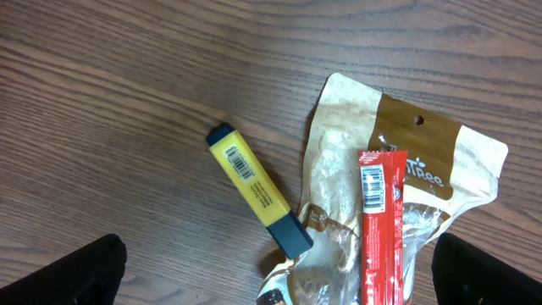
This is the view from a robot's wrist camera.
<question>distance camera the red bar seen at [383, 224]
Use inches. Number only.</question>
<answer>7.5</answer>
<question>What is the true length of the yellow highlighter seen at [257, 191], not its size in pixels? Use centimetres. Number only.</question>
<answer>11.7</answer>
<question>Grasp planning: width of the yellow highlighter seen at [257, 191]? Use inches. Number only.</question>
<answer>1.0</answer>
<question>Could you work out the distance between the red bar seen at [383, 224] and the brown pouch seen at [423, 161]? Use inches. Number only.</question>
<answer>2.3</answer>
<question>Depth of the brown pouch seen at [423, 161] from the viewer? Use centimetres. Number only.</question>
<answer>20.2</answer>
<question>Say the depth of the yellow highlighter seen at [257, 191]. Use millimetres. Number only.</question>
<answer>207</answer>
